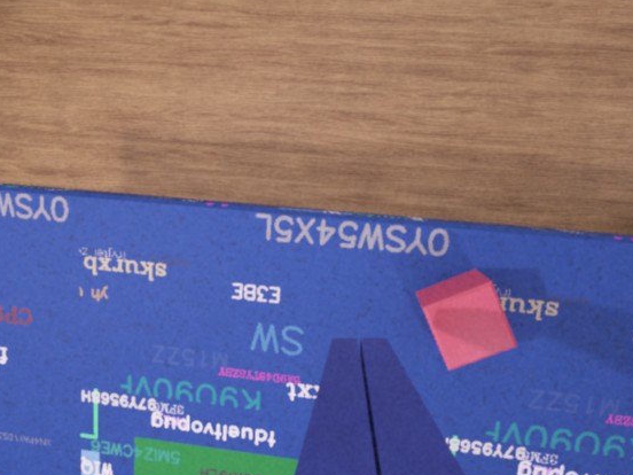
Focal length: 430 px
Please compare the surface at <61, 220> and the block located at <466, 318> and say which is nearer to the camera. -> It looks like the block located at <466, 318> is nearer.
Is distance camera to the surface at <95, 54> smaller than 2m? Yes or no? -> Yes
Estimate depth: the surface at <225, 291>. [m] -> About 0.204m from the camera.
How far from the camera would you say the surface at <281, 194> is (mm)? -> I'd estimate 883mm.
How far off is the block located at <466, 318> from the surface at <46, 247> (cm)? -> Just about 19.7cm.
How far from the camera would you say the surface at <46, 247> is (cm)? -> That's 21.3cm.
